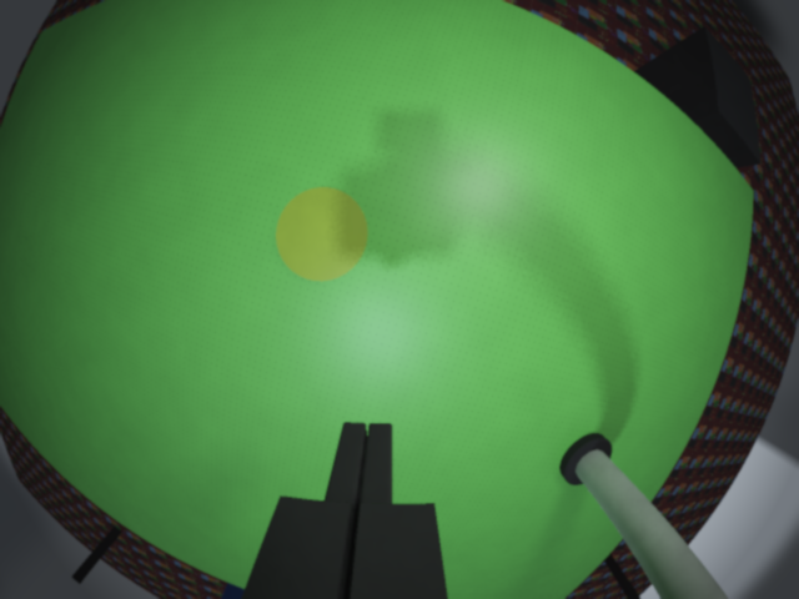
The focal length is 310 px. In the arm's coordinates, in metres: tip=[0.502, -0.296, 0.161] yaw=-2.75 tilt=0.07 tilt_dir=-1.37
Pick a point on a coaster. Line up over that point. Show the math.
Coaster: pixel (321, 233)
Spot straight below the gripper: (382, 319)
Offset right in the image ≈ -0.066 m
Offset up in the image ≈ 0.094 m
Image right, in the arm's axes = (cos(yaw), sin(yaw)) = (cos(-2.75), sin(-2.75)) = (-0.924, -0.382)
Image up, in the arm's axes = (-sin(yaw), cos(yaw)) = (0.382, -0.924)
Move = offset right × image right + offset up × image up = -0.066 × (-0.924, -0.382) + 0.094 × (0.382, -0.924) = (0.097, -0.062) m
Target = tip + move = (0.502, -0.296) + (0.097, -0.062) = (0.599, -0.358) m
Distance to move = √(0.097² + (-0.062)²) = 0.115 m
Lined up before moving (within 0.02 m)? 0.115 ≥ 0.02, so no
